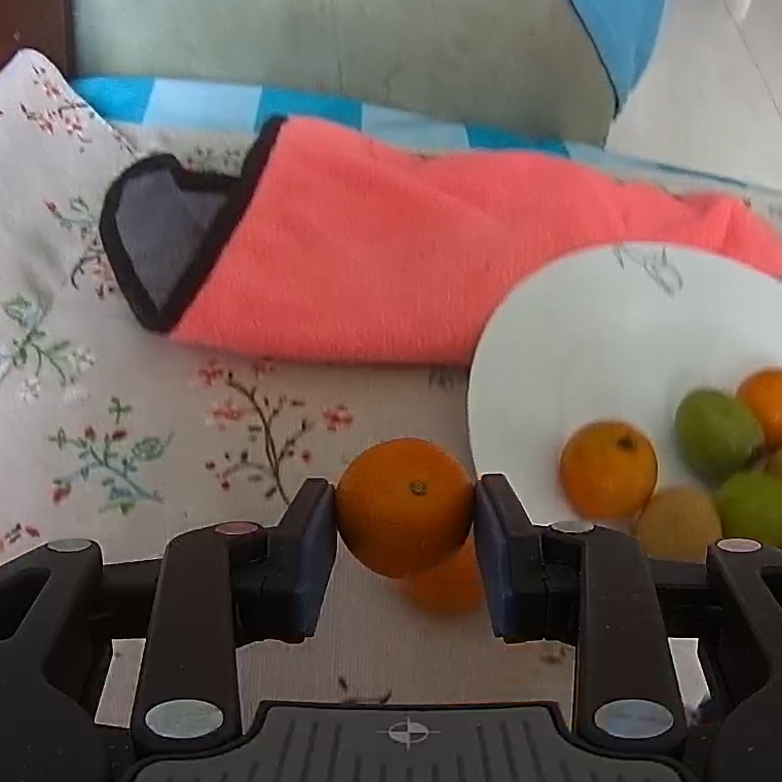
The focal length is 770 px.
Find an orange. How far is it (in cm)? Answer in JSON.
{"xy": [401, 497], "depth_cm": 13.7}
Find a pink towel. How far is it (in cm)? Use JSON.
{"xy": [344, 247], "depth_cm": 27.3}
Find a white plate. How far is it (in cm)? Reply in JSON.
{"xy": [612, 330], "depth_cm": 29.5}
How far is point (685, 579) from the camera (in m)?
0.094
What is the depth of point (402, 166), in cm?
32.1
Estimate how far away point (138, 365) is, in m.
0.257
